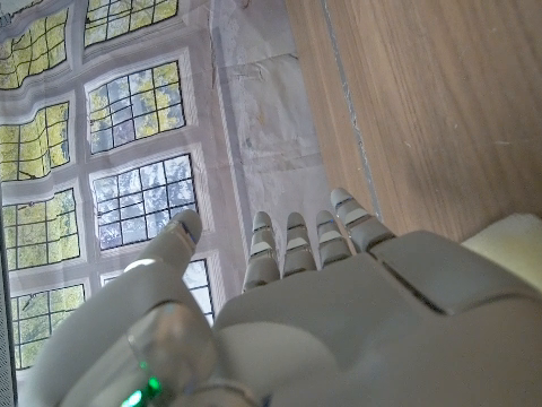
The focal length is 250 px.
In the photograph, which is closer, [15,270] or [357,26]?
[357,26]

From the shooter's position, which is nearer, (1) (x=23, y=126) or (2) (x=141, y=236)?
(2) (x=141, y=236)

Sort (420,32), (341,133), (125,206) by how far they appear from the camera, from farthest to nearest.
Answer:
(125,206)
(341,133)
(420,32)

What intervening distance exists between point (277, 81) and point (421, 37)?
0.48m

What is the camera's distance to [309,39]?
0.46m

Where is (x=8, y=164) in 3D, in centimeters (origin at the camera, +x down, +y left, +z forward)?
(-10.2, 74.6, 67.5)

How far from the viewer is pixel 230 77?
0.61m

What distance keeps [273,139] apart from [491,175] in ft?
1.57

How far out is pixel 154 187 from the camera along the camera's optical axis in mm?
585

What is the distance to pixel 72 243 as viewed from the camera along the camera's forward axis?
61.2 centimetres

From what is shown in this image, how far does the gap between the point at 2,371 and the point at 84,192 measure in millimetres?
955

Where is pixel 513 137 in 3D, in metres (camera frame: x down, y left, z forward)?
(-0.027, -0.108, 0.120)

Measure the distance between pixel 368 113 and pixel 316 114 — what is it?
271 mm

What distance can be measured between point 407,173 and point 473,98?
3.46 inches

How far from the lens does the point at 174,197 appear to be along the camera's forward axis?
22.69 inches

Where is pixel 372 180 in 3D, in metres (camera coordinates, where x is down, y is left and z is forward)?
(-0.025, -0.117, 0.301)

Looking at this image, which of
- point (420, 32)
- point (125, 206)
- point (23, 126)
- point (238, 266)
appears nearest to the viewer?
point (420, 32)

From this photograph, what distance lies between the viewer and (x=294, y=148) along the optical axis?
1.917 ft

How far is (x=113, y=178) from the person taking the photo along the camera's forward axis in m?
0.60

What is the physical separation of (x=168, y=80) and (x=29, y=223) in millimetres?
524

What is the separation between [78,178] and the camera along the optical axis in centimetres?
62.2

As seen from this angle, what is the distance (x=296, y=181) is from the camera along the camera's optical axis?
57.3cm
